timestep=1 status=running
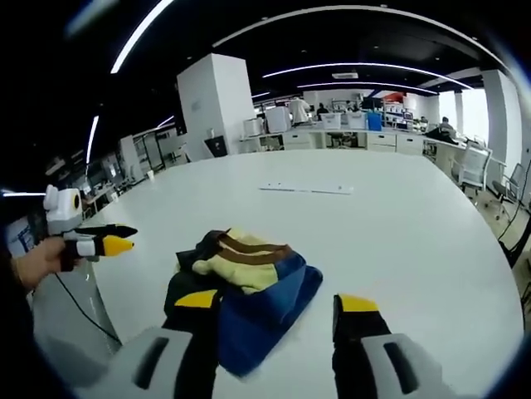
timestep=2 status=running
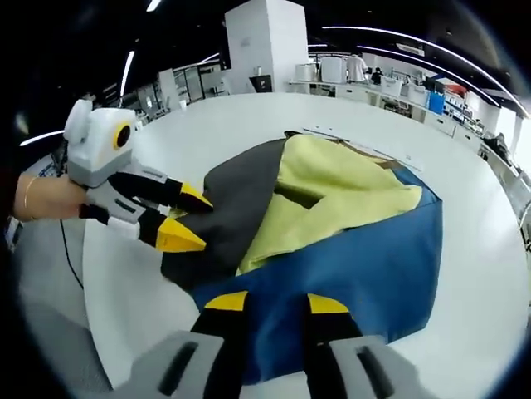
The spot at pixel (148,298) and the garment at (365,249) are 0.212 m apart.
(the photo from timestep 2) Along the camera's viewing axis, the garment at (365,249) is 0.130 m out.
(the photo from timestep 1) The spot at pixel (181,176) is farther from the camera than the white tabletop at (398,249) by 0.790 m.
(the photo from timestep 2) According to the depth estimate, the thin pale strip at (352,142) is 0.325 m from the camera.
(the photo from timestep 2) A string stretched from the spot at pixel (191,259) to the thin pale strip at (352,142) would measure 0.358 m.
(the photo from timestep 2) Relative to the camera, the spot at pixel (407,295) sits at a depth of 0.107 m.
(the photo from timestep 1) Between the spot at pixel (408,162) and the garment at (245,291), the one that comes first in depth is the garment at (245,291).
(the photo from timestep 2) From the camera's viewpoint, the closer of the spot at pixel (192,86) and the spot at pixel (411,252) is the spot at pixel (411,252).
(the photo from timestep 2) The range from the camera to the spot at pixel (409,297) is 0.105 m.
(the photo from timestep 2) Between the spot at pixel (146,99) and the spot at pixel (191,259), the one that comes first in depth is the spot at pixel (191,259).
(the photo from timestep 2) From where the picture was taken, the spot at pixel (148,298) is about 0.128 m away.
